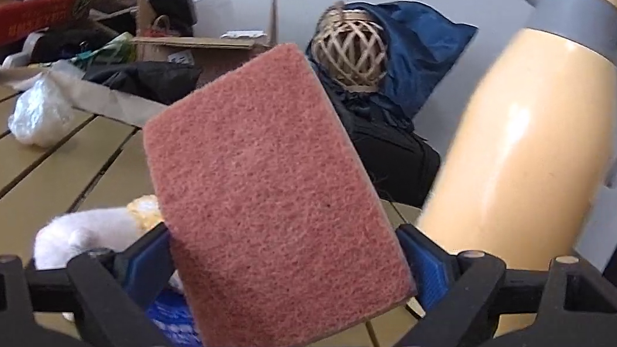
Input: If this photo were flipped top-to-bottom, on which side of centre would the tall cream-coloured jug be: right or left?
Output: right
Input: If the photo were mistakenly rotated 180 degrees and then flipped top-to-bottom, which side of centre would the tall cream-coloured jug be on, left or right?
Output: left
Input: If the camera moved only as far as the pink scouring sponge is away, would it still fall short of the tall cream-coloured jug?
Output: yes
